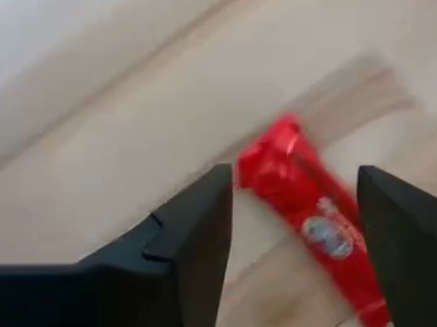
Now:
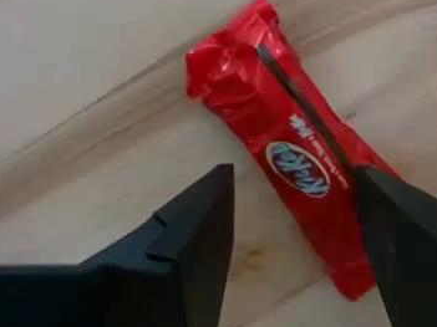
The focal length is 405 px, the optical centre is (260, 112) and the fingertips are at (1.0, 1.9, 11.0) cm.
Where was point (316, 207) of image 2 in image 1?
[343, 264]
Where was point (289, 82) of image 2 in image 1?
[314, 174]
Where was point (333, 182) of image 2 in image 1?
[355, 244]
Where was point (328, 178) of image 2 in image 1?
[351, 241]
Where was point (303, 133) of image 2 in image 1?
[330, 210]
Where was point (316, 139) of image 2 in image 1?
[341, 214]
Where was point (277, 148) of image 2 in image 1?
[311, 223]
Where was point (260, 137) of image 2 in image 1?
[298, 215]
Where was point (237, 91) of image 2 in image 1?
[279, 183]
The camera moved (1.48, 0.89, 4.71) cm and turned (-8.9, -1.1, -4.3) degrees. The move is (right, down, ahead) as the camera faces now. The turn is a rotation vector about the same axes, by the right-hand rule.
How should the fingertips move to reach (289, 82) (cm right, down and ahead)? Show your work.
Same point in image 1: (314, 174)
Lens distortion: small
Without the rotation = (314, 174) rotated by (8.9, 1.1, 4.3) degrees = (319, 115)
Disparity in y = 115 - 82 = 33 px
Pixels from centre = 115 - 112 = 3 px
Depth = (focal length × move down - pixels from centre × move ahead) / disparity = (405 × 0.89 - 3 × 4.71) / 33 = (360.45 - 14.13) / 33 = 346.32 / 33 = 10.5 cm
Right of the camera = (x - centre x) × depth / focal length = (289 - 260) × 10.5 / 405 = 0.8 cm
Down from the camera = (y - centre y) × depth / focal length = (82 - 112) × 10.5 / 405 = -0.8 cm
Offset = (right, down, depth) - fingertips = (0.8, -0.8, 10.5) - (1.0, 1.9, 11.0) = (-0.2, -2.7, -0.5) cm
Is that point where the fingertips would close? no
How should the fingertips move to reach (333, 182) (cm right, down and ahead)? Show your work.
Same point in image 1: (355, 244)
Lens distortion: small, but the shift is too small to rely on once the turn is undone
Depth ≈ 11.3 cm
Right of the camera = (x - centre x) × depth / focal length = (333 - 260) × 11.3 / 405 = 2.0 cm
Down from the camera = (y - centre y) × depth / focal length = (182 - 112) × 11.3 / 405 = 2.0 cm
Offset = (right, down, depth) - fingertips = (2.0, 2.0, 11.3) - (1.0, 1.9, 11.0) = (1.0, 0.1, 0.3) cm
Is that point where the fingertips would close? yes
